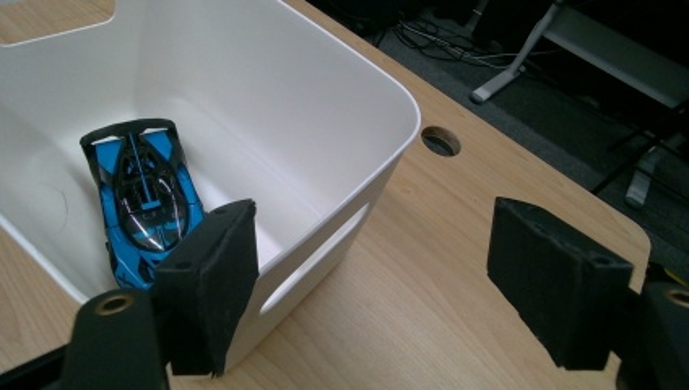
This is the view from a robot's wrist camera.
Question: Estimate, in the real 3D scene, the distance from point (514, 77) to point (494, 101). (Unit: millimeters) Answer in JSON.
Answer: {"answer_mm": 245}

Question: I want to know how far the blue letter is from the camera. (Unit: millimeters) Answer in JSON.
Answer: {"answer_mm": null}

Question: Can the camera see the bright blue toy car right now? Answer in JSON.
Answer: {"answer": true}

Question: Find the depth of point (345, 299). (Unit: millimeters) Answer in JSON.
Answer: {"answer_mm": 276}

